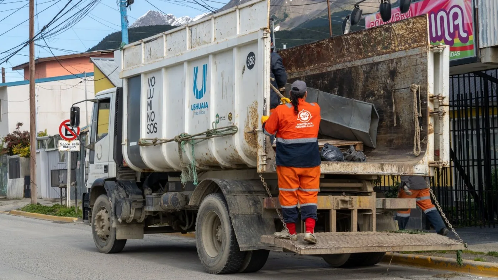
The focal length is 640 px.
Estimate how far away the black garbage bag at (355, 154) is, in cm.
731.6
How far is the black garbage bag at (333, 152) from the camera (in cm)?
713.3
